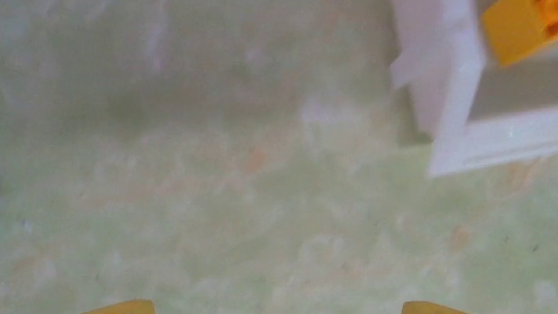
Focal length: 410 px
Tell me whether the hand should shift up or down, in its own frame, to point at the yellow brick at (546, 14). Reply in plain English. It's up.
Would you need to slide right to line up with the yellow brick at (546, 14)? Yes
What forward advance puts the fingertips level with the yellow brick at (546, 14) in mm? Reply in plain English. About 134 millimeters along the axis.
